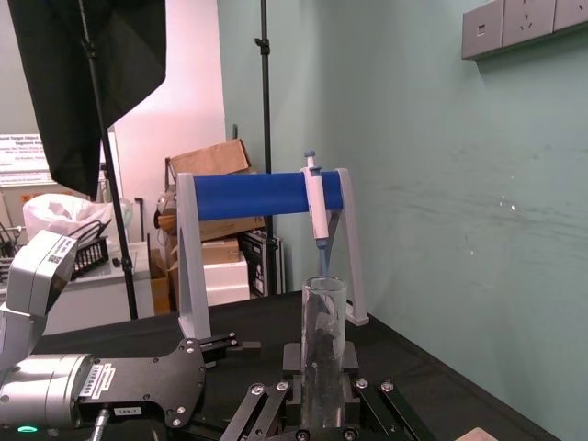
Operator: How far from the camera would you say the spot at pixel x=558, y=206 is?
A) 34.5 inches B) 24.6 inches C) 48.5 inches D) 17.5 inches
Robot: B
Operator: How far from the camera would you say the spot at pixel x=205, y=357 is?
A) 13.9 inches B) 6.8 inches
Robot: A
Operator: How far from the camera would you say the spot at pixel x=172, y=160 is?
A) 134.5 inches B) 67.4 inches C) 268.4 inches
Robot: B
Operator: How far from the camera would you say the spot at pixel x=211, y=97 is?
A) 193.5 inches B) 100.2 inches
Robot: B
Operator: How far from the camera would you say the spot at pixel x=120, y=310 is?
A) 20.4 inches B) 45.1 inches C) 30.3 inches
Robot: B
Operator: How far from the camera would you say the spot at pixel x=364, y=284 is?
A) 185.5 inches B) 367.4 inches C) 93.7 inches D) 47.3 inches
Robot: D
